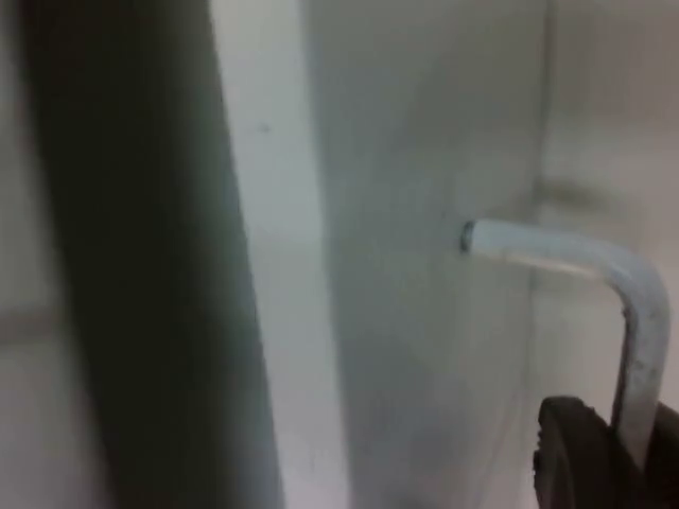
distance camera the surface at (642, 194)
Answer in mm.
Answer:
roughly 123 mm
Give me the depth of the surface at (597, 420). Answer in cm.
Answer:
roughly 10.6 cm
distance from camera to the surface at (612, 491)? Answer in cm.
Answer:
roughly 8.5 cm
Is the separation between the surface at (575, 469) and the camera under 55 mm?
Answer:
no
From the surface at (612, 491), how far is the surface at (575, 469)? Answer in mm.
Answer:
roughly 7 mm
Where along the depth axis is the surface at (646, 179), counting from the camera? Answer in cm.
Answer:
roughly 12.1 cm
